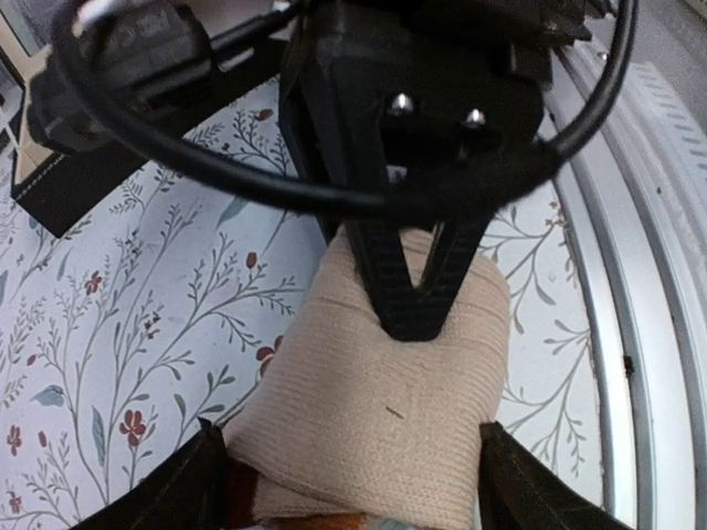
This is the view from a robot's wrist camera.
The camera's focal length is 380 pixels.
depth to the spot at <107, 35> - 7 cm
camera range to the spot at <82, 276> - 18 cm
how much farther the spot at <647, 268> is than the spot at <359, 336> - 4 cm
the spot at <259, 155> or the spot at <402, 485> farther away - The spot at <259, 155>
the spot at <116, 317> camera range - 16 cm
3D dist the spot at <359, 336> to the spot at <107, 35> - 10 cm
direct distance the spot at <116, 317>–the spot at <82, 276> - 5 cm
